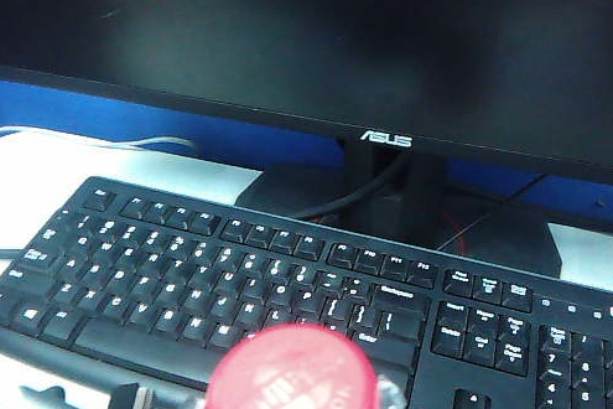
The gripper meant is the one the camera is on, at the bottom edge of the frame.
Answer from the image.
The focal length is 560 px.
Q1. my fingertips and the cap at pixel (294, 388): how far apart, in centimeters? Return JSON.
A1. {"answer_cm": 0.3}

